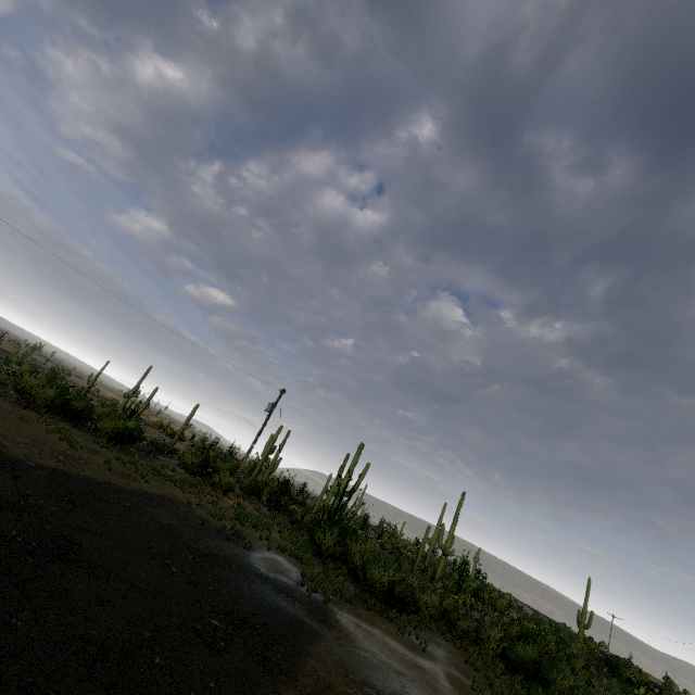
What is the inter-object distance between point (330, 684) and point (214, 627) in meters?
2.56

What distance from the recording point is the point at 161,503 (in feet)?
45.1

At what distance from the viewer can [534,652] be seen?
16.1 metres

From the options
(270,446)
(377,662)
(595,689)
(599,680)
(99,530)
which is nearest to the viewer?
(99,530)

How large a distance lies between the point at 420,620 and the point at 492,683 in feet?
17.0

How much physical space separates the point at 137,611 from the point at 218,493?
16.8 m

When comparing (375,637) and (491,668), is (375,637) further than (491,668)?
No

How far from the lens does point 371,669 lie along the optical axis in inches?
339

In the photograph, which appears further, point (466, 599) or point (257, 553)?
point (466, 599)

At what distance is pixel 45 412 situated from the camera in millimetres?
17578

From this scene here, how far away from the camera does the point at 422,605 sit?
1806 cm

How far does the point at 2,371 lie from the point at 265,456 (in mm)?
28172

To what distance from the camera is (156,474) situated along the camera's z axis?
17.9m

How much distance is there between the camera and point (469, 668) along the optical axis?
13406 mm

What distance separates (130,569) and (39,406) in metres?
15.1

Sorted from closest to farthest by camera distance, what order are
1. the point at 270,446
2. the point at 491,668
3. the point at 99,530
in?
the point at 99,530, the point at 491,668, the point at 270,446

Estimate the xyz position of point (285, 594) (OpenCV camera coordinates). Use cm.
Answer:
(-192, 759, 1067)

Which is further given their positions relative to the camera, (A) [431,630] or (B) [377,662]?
(A) [431,630]

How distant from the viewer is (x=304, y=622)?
924 centimetres

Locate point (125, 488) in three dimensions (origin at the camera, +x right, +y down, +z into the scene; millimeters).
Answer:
(-8388, 5312, 13125)

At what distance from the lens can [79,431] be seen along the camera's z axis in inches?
730

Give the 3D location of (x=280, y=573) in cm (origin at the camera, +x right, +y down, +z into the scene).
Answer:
(-244, 829, 1272)

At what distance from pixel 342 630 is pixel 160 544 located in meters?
5.85
